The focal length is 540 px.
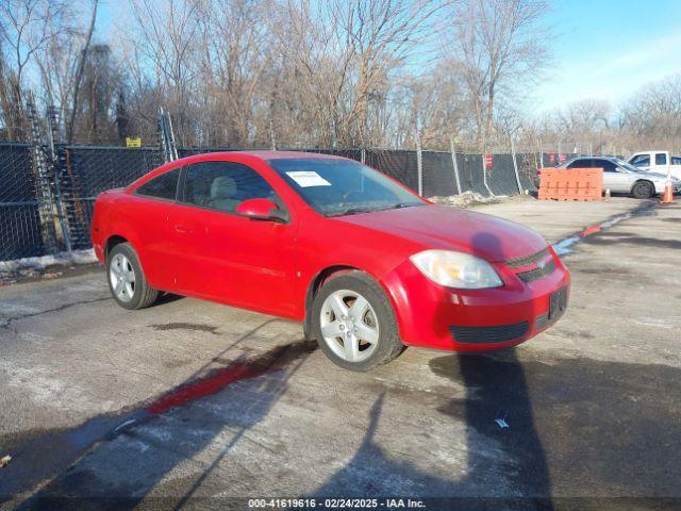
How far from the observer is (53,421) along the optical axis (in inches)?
121

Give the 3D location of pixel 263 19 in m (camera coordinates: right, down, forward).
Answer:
(-2.74, -8.38, 19.19)

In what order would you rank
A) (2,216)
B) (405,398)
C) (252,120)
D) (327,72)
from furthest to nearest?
(252,120), (327,72), (2,216), (405,398)

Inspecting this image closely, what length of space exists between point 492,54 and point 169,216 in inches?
1351

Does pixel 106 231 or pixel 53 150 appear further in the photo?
pixel 53 150

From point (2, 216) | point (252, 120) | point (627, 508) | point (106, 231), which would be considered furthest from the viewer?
point (252, 120)

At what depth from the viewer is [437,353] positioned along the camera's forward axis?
4.04 meters

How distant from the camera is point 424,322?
3.33 metres

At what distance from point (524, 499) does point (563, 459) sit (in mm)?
427

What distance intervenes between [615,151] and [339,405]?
4847 cm

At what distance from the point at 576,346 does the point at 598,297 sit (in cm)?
172

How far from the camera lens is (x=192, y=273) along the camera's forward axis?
466 centimetres

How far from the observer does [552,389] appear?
339 centimetres

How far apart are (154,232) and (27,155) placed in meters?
4.40

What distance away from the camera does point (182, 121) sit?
19641 millimetres

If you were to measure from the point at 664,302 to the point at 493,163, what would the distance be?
1640cm

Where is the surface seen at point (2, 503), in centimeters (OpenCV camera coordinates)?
(-146, 107, 233)

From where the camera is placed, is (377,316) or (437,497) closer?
(437,497)

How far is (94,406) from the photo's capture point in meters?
3.25

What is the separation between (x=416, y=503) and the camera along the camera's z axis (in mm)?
2293

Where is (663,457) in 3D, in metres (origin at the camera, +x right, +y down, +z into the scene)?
(1.56, 0.97, 2.60)

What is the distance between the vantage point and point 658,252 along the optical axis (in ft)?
26.7

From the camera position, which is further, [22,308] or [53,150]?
[53,150]
